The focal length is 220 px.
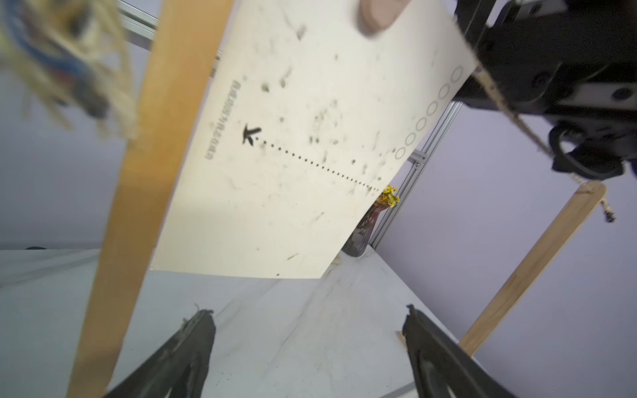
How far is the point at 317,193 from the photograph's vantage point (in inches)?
5.68

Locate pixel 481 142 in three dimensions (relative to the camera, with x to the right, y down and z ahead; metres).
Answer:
(0.542, -0.161, 0.722)

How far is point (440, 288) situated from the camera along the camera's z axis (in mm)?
776

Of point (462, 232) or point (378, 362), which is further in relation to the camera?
point (462, 232)

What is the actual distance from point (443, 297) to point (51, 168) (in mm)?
1033

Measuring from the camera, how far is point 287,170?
0.403ft

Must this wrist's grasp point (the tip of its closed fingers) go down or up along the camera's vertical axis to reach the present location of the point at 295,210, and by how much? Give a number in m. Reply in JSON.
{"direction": "up", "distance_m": 0.042}

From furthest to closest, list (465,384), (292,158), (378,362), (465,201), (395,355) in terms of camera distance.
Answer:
1. (465,201)
2. (395,355)
3. (378,362)
4. (292,158)
5. (465,384)

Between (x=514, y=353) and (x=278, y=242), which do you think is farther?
(x=514, y=353)

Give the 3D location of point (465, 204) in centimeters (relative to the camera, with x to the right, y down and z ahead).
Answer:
(50.5, 2.7, 74.2)

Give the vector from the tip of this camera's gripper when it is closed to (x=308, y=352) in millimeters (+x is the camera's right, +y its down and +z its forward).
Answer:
(-9, 236, 341)

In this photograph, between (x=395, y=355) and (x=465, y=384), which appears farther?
(x=395, y=355)

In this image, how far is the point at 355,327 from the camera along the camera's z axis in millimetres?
538

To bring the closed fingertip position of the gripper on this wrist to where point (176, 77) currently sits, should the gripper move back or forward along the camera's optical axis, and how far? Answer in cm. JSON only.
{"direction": "back", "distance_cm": 4.1}

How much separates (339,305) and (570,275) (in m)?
0.574

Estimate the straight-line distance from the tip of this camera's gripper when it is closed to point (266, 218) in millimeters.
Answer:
63

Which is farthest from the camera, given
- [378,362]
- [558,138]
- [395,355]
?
[395,355]

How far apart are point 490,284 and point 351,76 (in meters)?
0.824

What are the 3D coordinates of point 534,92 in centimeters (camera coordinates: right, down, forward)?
(12.4, -5.4, 12.5)

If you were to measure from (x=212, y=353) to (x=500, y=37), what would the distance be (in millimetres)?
500

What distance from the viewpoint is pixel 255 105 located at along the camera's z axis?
9.3 centimetres

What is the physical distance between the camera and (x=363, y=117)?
119 millimetres

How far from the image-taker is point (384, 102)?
117 mm

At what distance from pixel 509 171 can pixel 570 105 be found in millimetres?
694

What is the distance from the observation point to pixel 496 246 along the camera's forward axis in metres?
0.668

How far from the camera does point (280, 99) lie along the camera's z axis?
9.5cm

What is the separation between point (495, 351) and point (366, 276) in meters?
0.401
